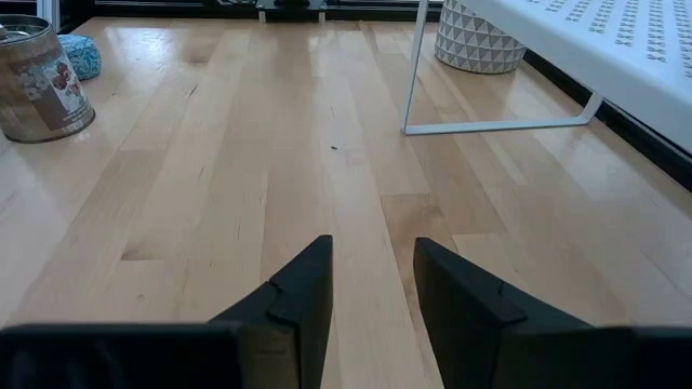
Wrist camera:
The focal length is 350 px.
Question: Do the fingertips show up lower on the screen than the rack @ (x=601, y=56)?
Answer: Yes.

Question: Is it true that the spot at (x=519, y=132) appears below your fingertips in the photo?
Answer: No.

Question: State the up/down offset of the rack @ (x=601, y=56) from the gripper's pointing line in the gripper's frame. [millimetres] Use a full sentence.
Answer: The up/down move of the end effector in its own frame that lines it up with the rack @ (x=601, y=56) is 58 mm up.

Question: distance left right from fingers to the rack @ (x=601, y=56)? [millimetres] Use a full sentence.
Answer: I need to move sideways to line up with the rack @ (x=601, y=56), and the move is 87 mm to the right.

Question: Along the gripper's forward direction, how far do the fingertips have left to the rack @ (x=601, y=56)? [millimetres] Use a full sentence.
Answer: The fingertips would draw even with the rack @ (x=601, y=56) after a forward move of 46 mm.

